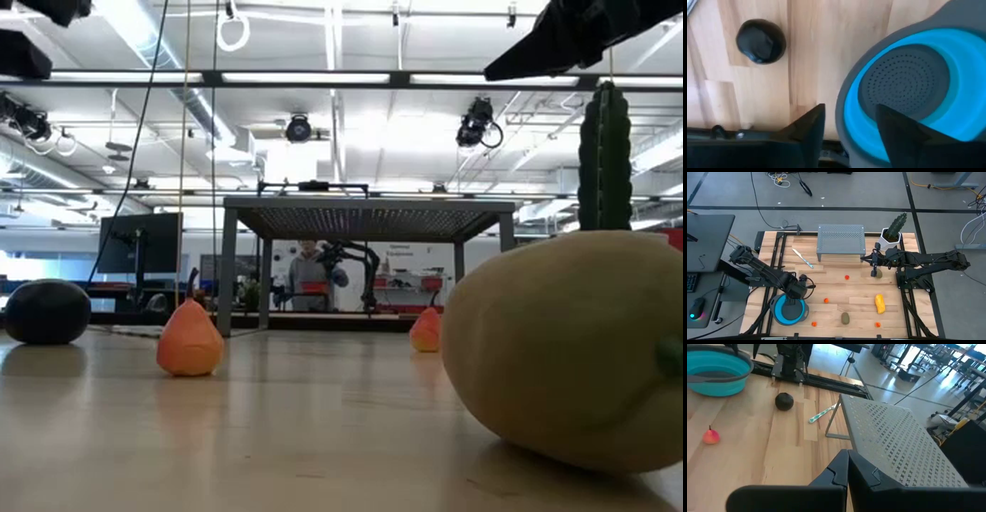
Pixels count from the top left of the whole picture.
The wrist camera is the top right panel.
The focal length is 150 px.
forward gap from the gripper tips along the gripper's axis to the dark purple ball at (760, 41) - 8.5 centimetres
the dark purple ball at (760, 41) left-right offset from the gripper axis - 10.0 centimetres to the left
